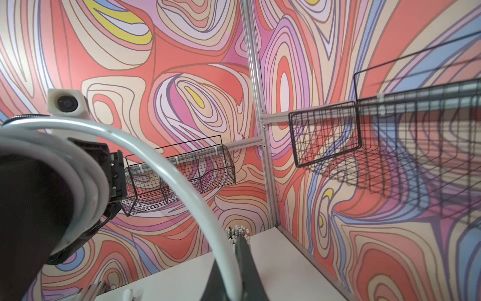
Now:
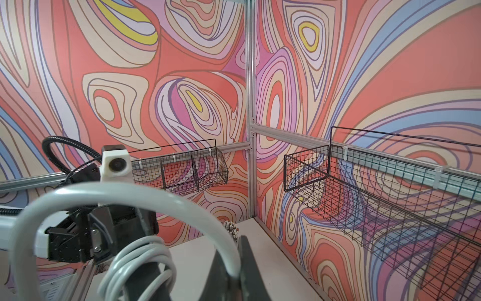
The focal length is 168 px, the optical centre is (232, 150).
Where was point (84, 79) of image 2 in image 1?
[83, 85]
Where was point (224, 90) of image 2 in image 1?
[227, 83]
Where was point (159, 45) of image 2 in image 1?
[154, 43]
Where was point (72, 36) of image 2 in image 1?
[71, 45]
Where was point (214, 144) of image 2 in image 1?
[220, 142]
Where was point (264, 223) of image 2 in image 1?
[290, 232]
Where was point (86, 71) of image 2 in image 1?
[85, 77]
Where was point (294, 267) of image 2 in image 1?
[332, 287]
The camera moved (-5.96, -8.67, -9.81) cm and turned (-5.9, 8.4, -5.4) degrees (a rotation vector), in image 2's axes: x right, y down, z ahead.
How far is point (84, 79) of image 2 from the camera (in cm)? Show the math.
In image 1: (83, 85)
Lens distortion: small
Corrected for the turn = (83, 85) rotated by (5.9, -8.4, 5.4) degrees = (31, 33)
Shift in x = 31 - 84 = -53 px
Pixels from centre = 31 - 232 = -201 px
Depth = (focal length * move right - pixels from centre * move ahead) / shift = (168 * (-5.96) - (-201) * (-9.81)) / (-53) = (-1001.28 - 1971.81) / (-53) = -2973.09 / (-53) = 56.1 cm
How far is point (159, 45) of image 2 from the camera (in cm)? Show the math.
In image 1: (154, 43)
Lens distortion: small, but non-square pixels can throw off triangulation
Estimated depth ≈ 62.0 cm
